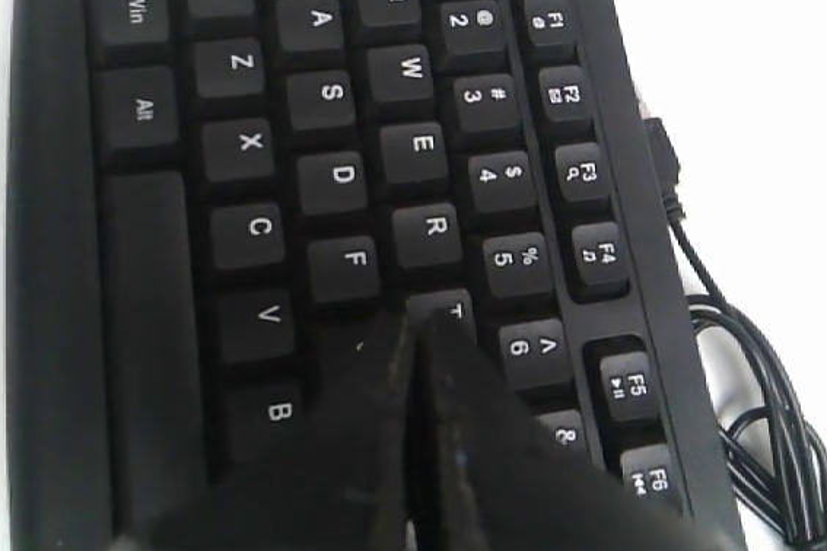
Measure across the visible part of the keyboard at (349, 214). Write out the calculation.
Actual size ≈ 14.3 cm
Edge pixels: (9, 233), (660, 198)
Size in the image = √((660 − 9)² + (233 − 198)²) = 652 px
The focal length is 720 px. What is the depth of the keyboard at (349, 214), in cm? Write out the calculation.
Distance = focal length × actual size / size in the image = 720 × 14.3 / 652 = 15.8 cm
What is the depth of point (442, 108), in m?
0.166
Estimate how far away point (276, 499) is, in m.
0.062
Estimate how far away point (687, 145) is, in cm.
19.9
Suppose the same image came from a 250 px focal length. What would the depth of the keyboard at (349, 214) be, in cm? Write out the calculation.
Distance = focal length × actual size / size in the image = 250 × 14.3 / 652 = 5.5 cm
